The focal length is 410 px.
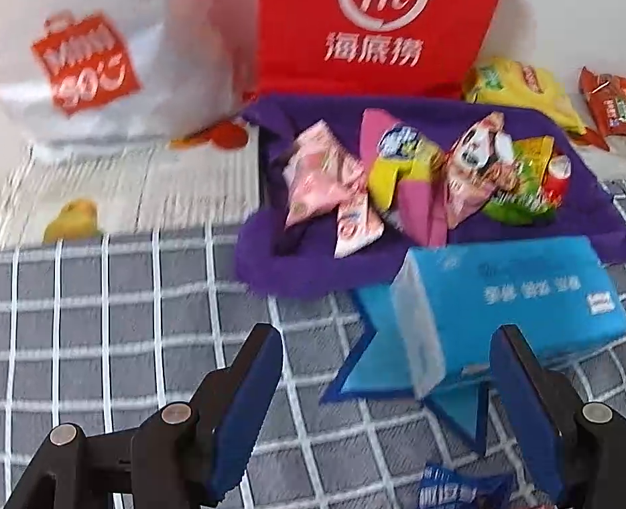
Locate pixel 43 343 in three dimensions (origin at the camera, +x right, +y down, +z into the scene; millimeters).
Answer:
(-203, 67, 255)

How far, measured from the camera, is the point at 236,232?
320 mm

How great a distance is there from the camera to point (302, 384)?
0.258 m

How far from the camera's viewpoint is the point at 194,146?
0.391 metres

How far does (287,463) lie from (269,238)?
14.6 cm

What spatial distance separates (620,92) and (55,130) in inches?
29.72

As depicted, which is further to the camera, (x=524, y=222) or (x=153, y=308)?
(x=524, y=222)

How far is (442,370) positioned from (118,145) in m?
0.356

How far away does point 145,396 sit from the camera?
0.244 m

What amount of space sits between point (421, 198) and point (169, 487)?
0.907 ft

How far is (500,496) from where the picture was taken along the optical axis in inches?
7.87

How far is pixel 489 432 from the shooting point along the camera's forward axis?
0.783 ft

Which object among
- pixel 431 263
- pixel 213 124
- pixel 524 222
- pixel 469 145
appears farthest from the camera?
pixel 213 124

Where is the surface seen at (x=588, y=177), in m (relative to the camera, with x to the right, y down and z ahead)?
(0.278, -0.077, 0.348)

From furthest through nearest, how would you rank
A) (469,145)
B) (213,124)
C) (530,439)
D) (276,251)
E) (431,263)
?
1. (213,124)
2. (469,145)
3. (276,251)
4. (431,263)
5. (530,439)

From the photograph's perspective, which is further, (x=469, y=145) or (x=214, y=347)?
(x=469, y=145)

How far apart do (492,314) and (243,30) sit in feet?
1.286

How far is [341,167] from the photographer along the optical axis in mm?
333

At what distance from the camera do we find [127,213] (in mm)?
337

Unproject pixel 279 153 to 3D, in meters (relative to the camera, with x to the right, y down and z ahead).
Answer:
(-0.031, -0.086, 0.349)

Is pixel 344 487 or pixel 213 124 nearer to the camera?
pixel 344 487

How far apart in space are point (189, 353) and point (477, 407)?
7.72 inches

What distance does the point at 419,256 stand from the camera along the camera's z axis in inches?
10.05
